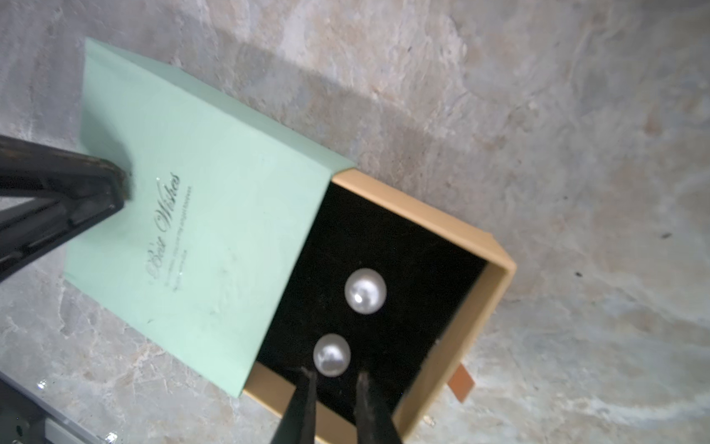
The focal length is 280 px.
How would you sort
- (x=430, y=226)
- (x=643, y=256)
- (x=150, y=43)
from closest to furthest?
(x=430, y=226), (x=643, y=256), (x=150, y=43)

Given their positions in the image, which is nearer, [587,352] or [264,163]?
[264,163]

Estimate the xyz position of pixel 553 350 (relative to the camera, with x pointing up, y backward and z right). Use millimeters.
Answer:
(-46, -111, 77)

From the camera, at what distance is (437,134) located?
0.343 ft

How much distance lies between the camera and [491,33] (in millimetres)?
96

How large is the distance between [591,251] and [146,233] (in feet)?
0.524

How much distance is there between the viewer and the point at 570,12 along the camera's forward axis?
9.1 cm

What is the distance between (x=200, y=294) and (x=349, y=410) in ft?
0.238

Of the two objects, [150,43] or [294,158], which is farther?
[150,43]

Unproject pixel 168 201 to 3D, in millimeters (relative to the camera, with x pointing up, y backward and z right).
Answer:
(7, -94, -65)

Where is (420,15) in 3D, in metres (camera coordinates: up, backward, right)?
(0.066, -0.099, 0.022)

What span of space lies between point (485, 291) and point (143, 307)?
4.93 inches

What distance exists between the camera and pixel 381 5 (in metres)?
0.100

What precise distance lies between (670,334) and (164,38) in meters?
0.222

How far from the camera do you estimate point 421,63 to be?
10.1 cm

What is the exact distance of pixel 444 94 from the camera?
0.102 meters

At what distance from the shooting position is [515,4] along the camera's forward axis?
0.305 ft

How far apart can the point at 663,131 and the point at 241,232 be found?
135 millimetres

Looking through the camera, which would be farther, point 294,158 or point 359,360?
point 359,360

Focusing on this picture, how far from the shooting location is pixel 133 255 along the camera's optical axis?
10.2 centimetres

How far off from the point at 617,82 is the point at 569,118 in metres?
0.015

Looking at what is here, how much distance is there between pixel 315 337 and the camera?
4.33 inches

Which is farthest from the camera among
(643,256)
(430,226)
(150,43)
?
(150,43)
